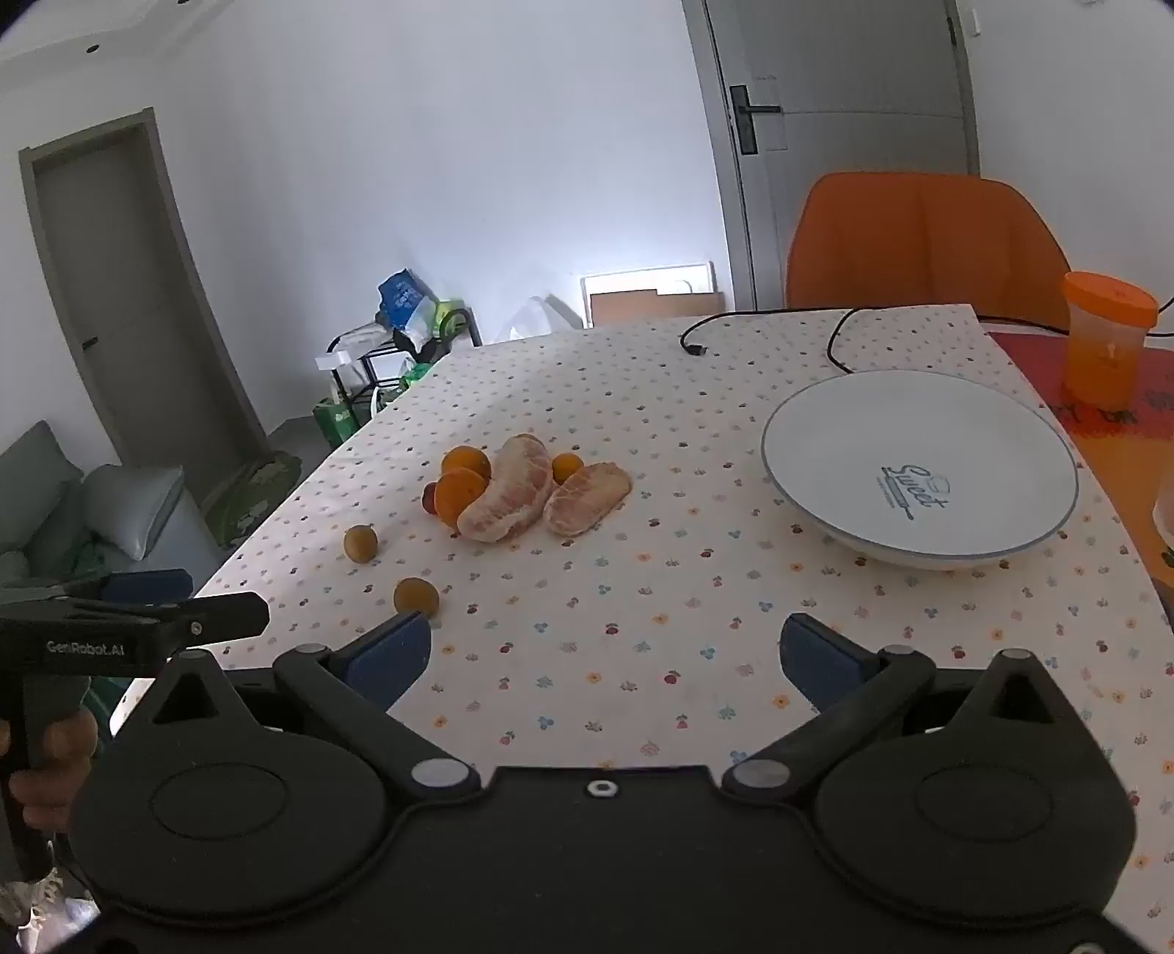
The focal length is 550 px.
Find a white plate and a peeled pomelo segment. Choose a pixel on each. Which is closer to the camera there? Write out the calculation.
White plate: at (923, 468), depth ≈ 32.1 cm
Peeled pomelo segment: at (593, 492), depth ≈ 36.2 cm
Compare the depths: 32.1 < 36.2
Answer: white plate
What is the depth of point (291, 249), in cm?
201.8
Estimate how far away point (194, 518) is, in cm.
134.4
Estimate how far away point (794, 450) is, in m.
0.335
